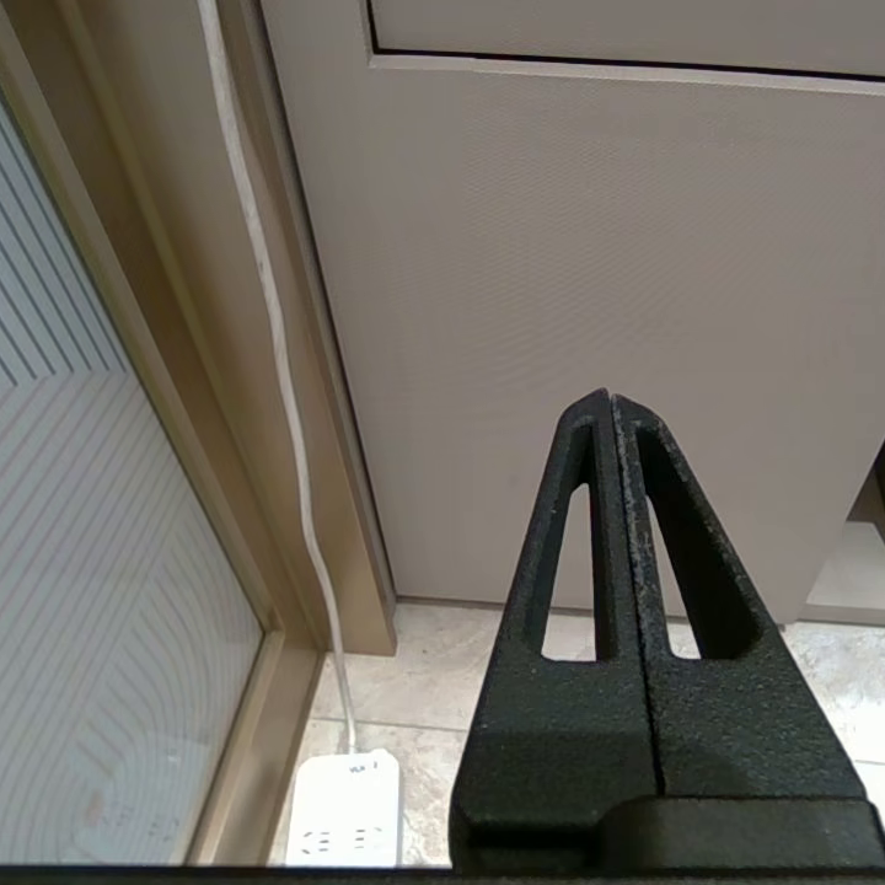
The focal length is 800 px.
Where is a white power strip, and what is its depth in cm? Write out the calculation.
Position in the image: (347, 784)
Opposite edges: (291, 808), (400, 808)
Span in the image = 400 - 291 = 109 px
Real span ≈ 9.6 cm
Depth = focal length × real span / span in the image = 800 × 9.6 / 109 = 70.5 cm
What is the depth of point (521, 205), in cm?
48.9
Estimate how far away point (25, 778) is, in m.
0.407
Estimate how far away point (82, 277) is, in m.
0.425
